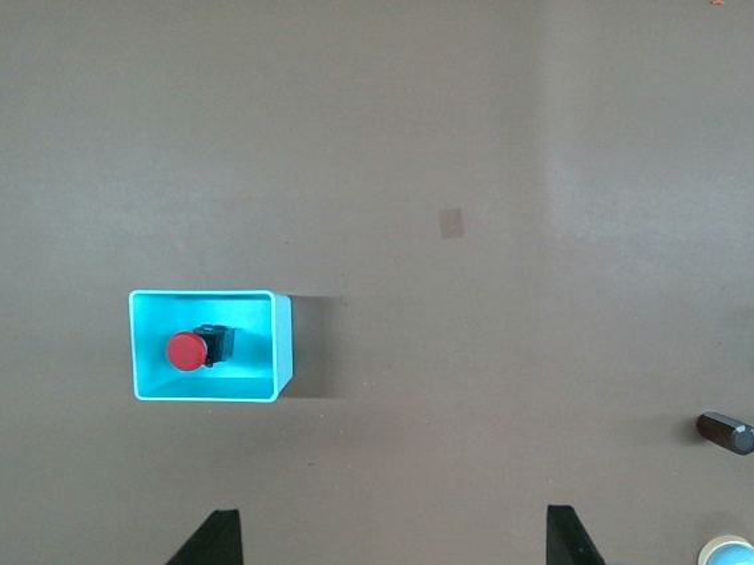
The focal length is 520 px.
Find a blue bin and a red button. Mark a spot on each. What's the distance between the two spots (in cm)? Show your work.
Blue bin: at (255, 372), depth ~ 56.9 cm
Red button: at (188, 348), depth ~ 49.1 cm
Offset in the image plane ~ 4.9 cm
Depth offset = 56.9 - 49.1 = 7.8 cm
Distance = sqrt(offset in the image plane**2 + depth offset**2) = sqrt(4.9**2 + 7.8**2) = 9.2 cm
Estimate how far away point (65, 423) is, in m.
0.58
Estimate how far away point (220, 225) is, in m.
0.55
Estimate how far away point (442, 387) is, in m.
0.56
